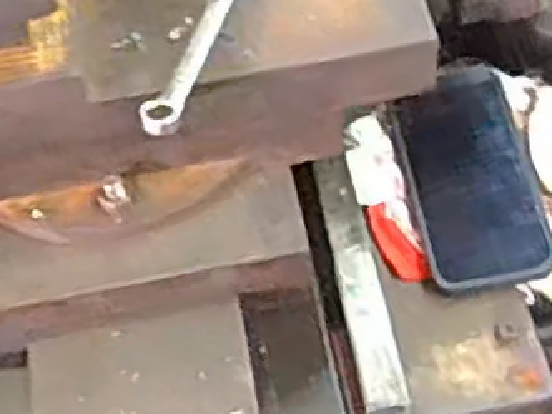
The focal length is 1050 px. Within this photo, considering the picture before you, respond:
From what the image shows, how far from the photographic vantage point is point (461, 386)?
2.041 ft

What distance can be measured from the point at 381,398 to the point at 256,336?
3.27 inches

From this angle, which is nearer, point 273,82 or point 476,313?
point 273,82

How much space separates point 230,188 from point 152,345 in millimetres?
104

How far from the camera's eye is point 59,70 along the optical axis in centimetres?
56.6

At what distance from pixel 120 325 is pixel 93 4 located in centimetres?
18.8

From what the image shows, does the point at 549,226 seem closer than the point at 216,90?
No

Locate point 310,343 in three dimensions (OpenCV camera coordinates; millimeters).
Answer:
(21, 82, 633)

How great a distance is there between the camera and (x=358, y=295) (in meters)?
0.639

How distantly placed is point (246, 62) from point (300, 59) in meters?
0.030

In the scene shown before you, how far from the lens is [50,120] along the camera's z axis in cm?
58.0

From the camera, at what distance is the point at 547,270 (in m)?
0.663

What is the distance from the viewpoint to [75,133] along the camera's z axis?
588 millimetres

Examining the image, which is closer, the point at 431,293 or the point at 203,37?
the point at 203,37

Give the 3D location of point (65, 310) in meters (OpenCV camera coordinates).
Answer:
(-0.126, 0.062, 0.633)

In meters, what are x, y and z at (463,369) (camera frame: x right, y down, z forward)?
(0.113, 0.098, 0.632)

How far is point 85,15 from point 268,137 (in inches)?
4.98

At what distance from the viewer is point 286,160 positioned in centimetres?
64.2

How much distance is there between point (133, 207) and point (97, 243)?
3.0cm

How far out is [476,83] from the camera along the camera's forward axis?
70.8 centimetres

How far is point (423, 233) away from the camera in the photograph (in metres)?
0.675
